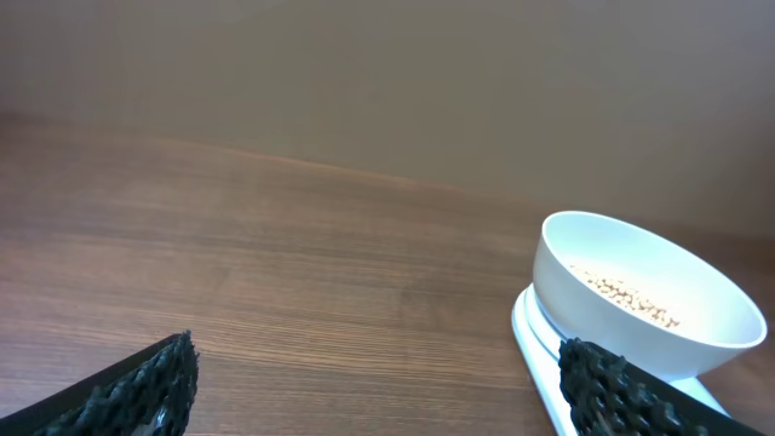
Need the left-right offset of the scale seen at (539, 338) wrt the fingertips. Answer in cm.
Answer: Roughly 12.5 centimetres to the right.
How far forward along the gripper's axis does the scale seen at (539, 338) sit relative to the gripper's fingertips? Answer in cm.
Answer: About 17.8 centimetres, forward only.
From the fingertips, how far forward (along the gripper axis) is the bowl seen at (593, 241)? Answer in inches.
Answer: The bowl seen at (593, 241) is 10.6 inches ahead.
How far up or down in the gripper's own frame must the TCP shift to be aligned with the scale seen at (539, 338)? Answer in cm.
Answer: It's 16.0 centimetres down.
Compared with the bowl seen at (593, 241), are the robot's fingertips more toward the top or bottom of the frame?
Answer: The robot's fingertips are nearer the bottom of the frame than the bowl seen at (593, 241).
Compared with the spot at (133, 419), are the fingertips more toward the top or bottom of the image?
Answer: The fingertips are nearer the top of the image than the spot at (133, 419).
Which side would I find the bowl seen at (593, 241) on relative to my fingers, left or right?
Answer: Right, judging by the image.
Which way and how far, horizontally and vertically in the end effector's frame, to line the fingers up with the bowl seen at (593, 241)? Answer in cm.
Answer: Shift 20.4 centimetres to the right and 11.9 centimetres down.
